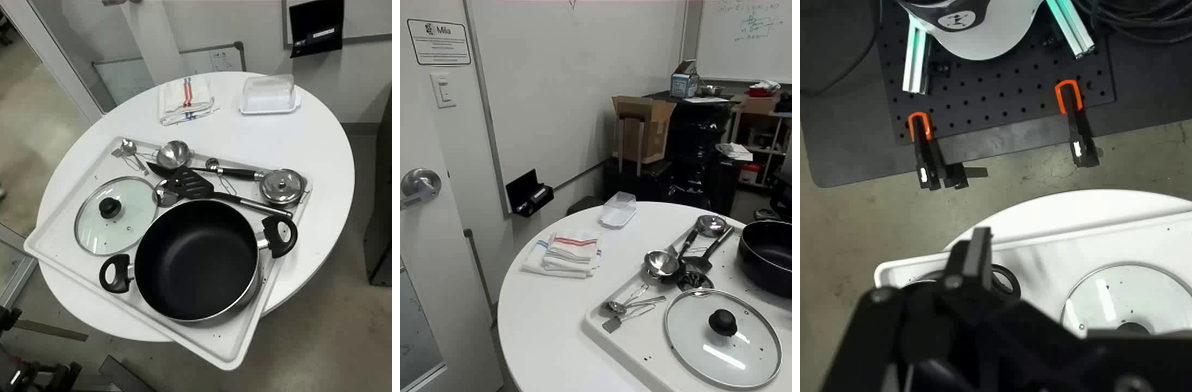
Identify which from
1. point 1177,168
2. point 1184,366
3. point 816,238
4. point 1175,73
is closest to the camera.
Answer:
point 1184,366

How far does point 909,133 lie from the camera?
1.966 feet

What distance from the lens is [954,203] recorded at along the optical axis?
5.081 ft

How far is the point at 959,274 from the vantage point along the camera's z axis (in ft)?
0.394

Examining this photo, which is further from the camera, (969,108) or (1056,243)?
(1056,243)

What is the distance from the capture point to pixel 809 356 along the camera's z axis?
6.077 ft

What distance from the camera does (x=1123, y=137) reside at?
1317 millimetres

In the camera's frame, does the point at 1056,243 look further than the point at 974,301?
Yes

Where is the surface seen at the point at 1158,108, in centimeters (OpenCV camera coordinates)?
(21.3, -11.5, 51.2)

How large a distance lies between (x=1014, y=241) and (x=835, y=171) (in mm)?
317

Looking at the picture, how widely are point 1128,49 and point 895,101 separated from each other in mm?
337

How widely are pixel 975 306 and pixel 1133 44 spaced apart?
19.64 inches

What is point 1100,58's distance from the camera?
516mm

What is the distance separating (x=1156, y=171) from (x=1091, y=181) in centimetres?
21.6

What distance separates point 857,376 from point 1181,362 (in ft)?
0.228

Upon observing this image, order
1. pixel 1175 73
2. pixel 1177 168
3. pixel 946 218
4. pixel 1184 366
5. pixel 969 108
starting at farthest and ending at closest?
pixel 946 218 > pixel 1177 168 > pixel 969 108 > pixel 1175 73 > pixel 1184 366

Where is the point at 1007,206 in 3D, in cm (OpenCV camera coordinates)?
(4.3, 3.7, 148.3)

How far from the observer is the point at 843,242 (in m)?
1.723

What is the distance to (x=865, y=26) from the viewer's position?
0.607 m

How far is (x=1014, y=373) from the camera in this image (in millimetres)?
93

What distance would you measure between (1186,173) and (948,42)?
101.9 cm

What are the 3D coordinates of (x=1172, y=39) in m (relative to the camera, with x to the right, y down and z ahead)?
(0.223, -0.197, 0.491)
